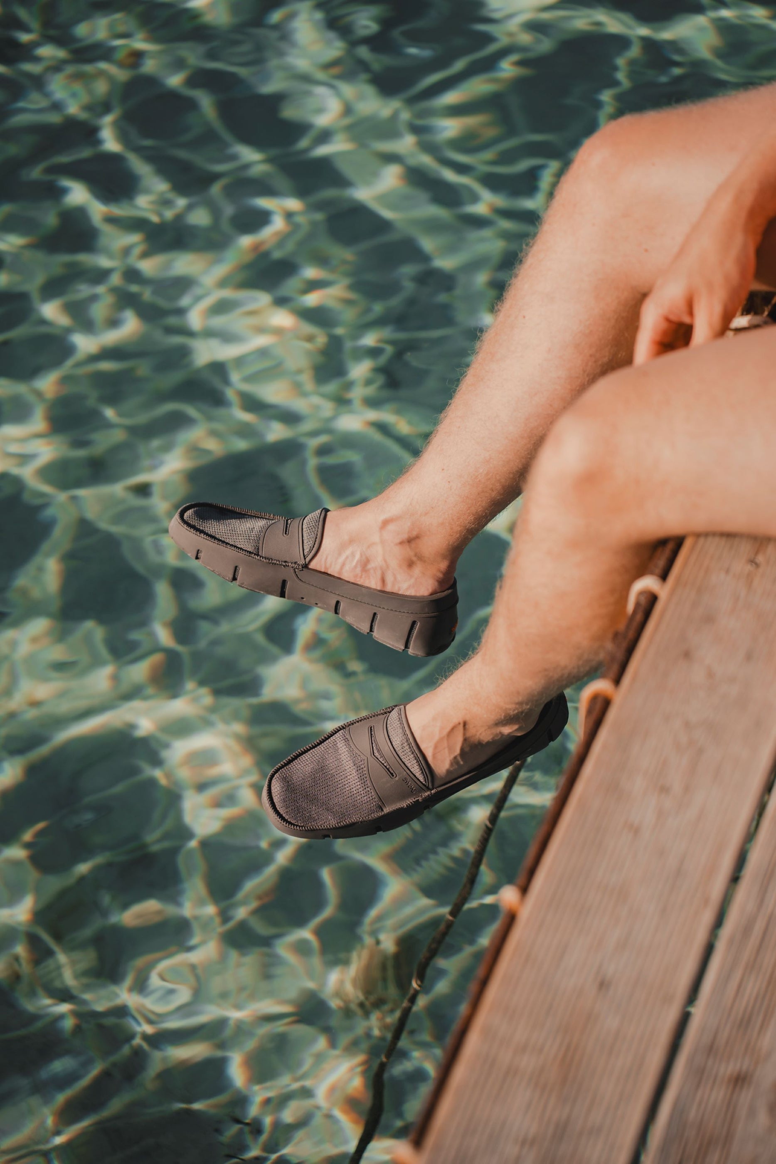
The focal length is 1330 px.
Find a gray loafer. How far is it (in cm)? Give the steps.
Location: (378, 774)
Edge pixels: (264, 805), (564, 725)
Size in pixels = sqrt((564 - 264)**2 + (805 - 725)**2) = 310 px
Physical size ~ 27.0 cm
Distance from the camera = focal length * physical size / size in pixels = 1330 * 27.0 / 310 = 115.8 cm
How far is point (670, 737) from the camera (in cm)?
79.0
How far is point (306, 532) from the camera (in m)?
1.239
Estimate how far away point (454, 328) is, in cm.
166.2
